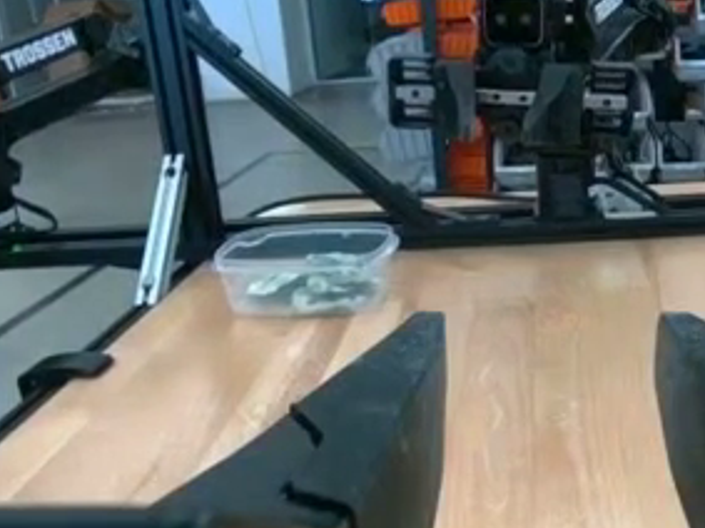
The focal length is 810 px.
What's the z-distance of the spot at pixel (387, 347) from the camera? Roughly is fine. Reply in plain English. The camera's distance to the spot at pixel (387, 347) comes out to 9 cm.
What is the Euclidean distance between the spot at pixel (387, 347) and the spot at pixel (193, 145)? Roughly is fine. Reply in plain English. The Euclidean distance from the spot at pixel (387, 347) to the spot at pixel (193, 145) measures 72 cm.
Distance between the spot at pixel (153, 394) and the spot at pixel (305, 227) please
Roughly is fine. Reply in plain English. The straight-line distance between the spot at pixel (153, 394) and the spot at pixel (305, 227) is 23 cm.
If I'm looking through this camera, how far away is the spot at pixel (193, 394)? Roughly is fine. Reply in plain English. Looking through the camera, the spot at pixel (193, 394) is about 56 cm away.
Has the spot at pixel (193, 145) got more than 180 cm of space between it and the camera? Write 1 for yes and 0 for no. 0
does the spot at pixel (305, 227) sit closer to the lens than the spot at pixel (153, 394) does
Write 1 for yes and 0 for no. 0
what depth is the spot at pixel (619, 452) at
Roughly is fine. Reply in plain English. The camera's distance to the spot at pixel (619, 452) comes out to 42 cm.
